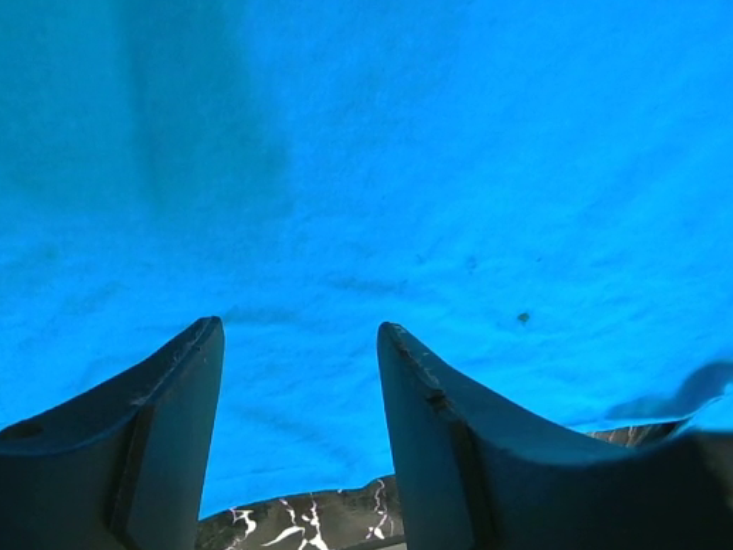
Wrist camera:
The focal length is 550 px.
The fingertips would draw even with the blue cloth seen at (x=305, y=172) after a forward move of 0.07 m.
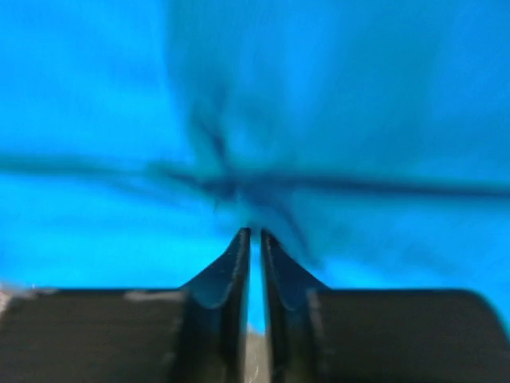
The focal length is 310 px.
The fingertips would draw even with the blue cloth seen at (x=374, y=96) after a forward move of 0.01 m.
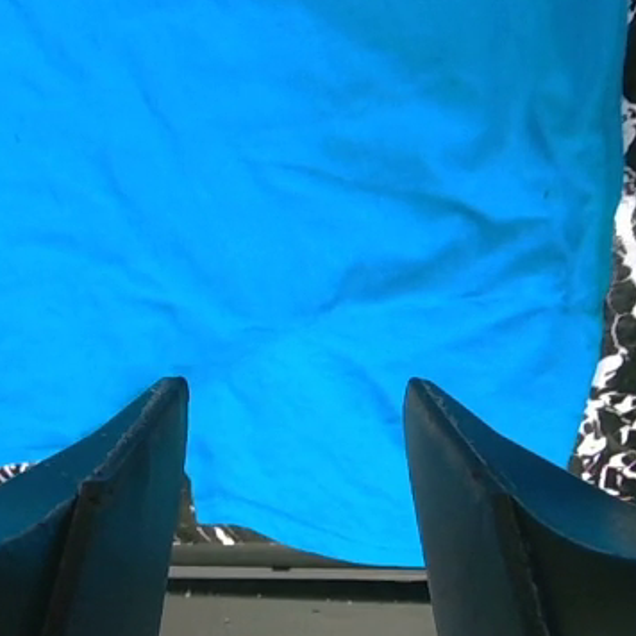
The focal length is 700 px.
The fingertips would draw even with the blue cloth seen at (x=188, y=170) after a forward move of 0.12 m.
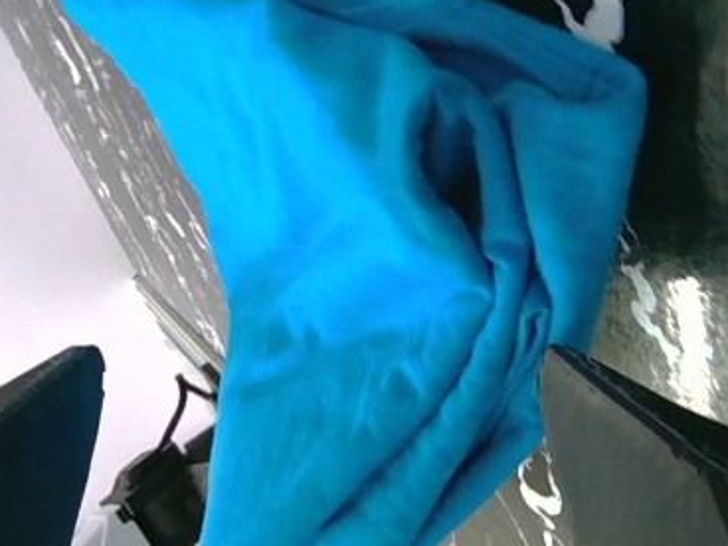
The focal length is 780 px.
The fingertips would draw even with the hanging blue folds seen at (x=361, y=285) after a forward move of 0.03 m.
